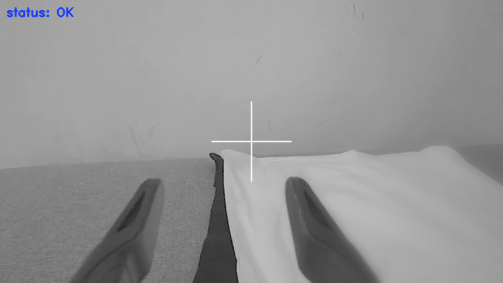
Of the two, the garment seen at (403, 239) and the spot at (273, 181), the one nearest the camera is the garment seen at (403, 239).
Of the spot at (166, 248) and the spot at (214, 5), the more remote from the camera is the spot at (214, 5).
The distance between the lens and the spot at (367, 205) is 35 cm.
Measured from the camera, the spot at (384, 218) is 33 cm away.
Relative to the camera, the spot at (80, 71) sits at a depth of 53 cm.
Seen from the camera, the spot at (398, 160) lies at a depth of 47 cm.
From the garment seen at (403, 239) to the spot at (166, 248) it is 22 cm.
